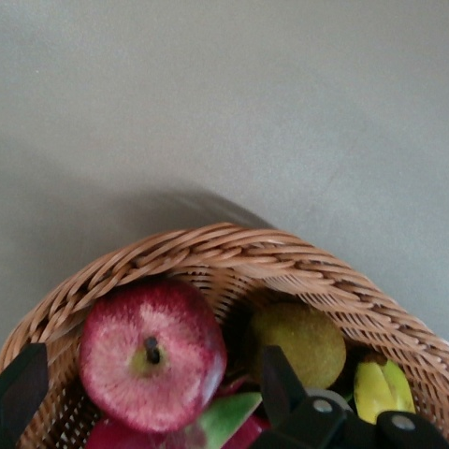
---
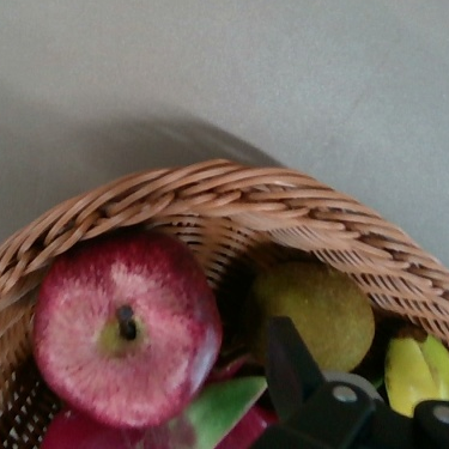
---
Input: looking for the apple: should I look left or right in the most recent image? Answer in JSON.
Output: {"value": "left"}
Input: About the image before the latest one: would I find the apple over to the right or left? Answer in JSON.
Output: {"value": "left"}
